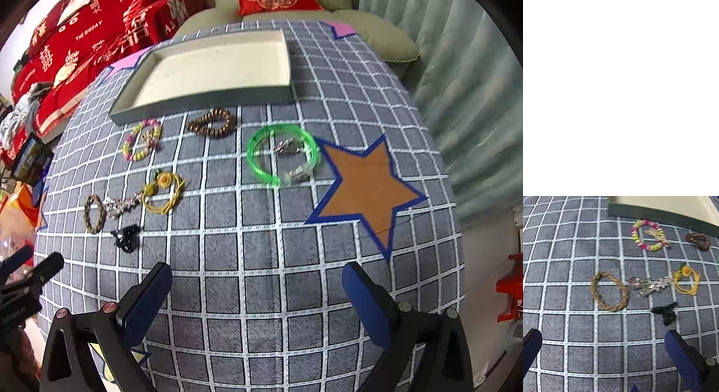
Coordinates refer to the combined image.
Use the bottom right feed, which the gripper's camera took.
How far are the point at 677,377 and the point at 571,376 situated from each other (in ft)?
0.488

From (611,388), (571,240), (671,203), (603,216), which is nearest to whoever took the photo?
(611,388)

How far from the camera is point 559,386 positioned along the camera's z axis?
0.156 metres

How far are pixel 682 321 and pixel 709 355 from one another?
81 mm

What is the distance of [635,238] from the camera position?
241mm

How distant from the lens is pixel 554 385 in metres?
0.156

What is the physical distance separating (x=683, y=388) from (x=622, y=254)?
0.763 feet

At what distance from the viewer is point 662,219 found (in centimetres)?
26.0

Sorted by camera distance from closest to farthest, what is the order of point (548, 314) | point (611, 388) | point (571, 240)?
point (611, 388) → point (548, 314) → point (571, 240)

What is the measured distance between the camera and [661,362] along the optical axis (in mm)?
184

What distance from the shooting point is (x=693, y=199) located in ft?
1.078

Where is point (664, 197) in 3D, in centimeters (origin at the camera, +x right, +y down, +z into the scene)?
(12.0, -24.4, 30.7)

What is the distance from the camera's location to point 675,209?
29.3 centimetres

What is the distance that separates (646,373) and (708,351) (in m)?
0.110

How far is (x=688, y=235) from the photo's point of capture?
0.837 feet

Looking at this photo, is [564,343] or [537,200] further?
[537,200]

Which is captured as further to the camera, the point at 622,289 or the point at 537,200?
the point at 537,200

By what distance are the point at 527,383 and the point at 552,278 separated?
6.58 inches

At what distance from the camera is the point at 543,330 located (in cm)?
17.9

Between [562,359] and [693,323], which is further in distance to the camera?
[693,323]

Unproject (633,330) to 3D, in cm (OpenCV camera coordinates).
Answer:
(1.8, 5.0, 19.5)

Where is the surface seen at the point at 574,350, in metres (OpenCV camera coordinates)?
(-0.059, 0.075, 0.177)

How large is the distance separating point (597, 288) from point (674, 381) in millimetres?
180
